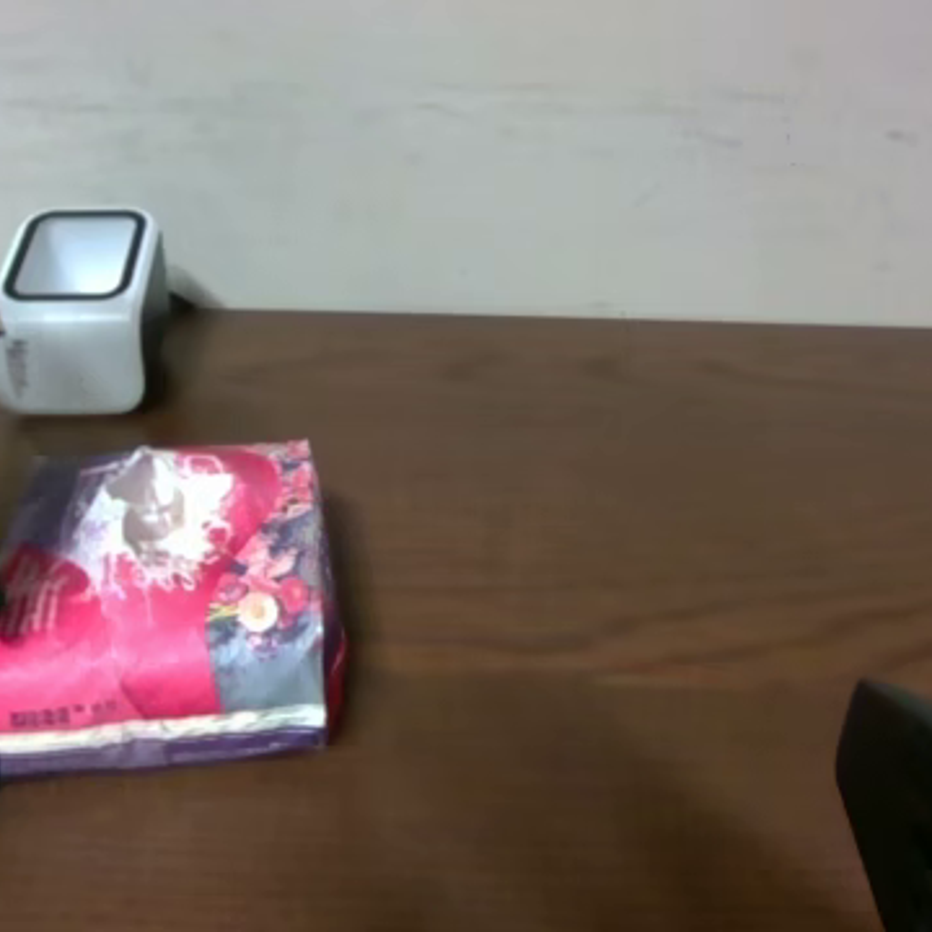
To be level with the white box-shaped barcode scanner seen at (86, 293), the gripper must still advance thirty-eight centimetres.
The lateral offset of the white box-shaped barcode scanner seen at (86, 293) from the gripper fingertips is eighteen centimetres left.
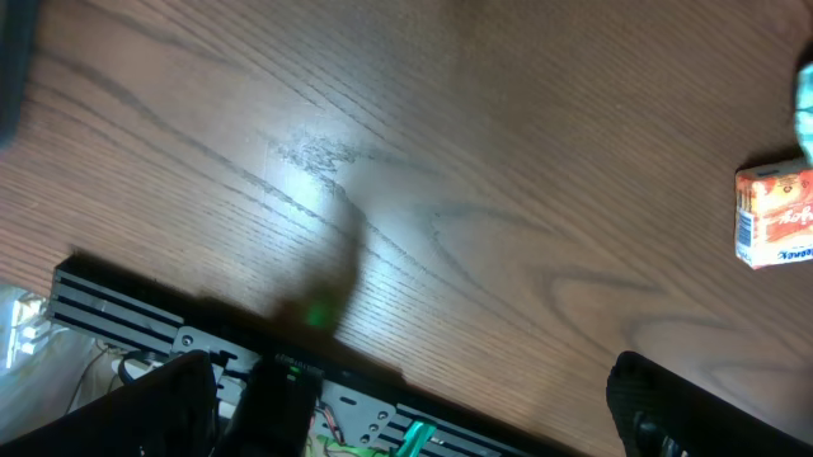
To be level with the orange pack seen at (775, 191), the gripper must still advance nineteen centimetres.
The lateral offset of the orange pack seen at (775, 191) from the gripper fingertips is twenty-five centimetres right.
